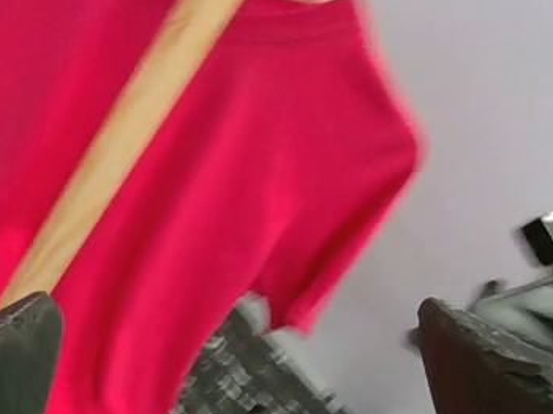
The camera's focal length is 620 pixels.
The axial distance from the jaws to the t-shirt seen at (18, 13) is 13.4 inches.
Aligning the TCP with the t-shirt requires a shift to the left.
